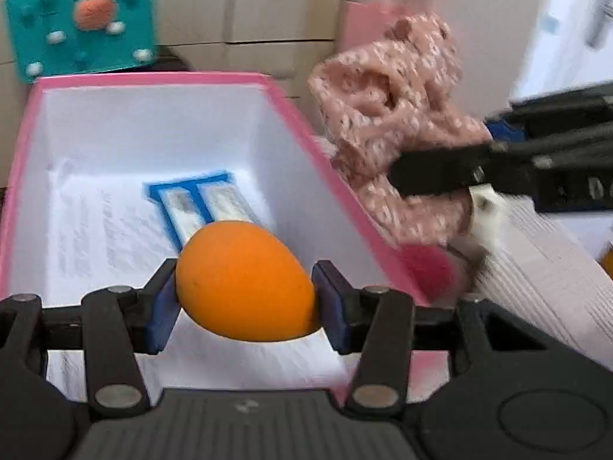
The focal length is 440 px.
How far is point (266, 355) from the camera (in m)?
0.280
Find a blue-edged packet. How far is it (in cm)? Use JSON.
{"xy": [198, 204], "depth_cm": 37.4}
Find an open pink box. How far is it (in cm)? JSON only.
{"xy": [157, 81], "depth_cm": 36.9}
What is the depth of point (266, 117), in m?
0.392
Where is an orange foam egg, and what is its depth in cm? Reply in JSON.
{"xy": [245, 281], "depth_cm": 12.9}
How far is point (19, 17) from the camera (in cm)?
72.1
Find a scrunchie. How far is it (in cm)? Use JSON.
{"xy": [392, 110], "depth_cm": 15.8}
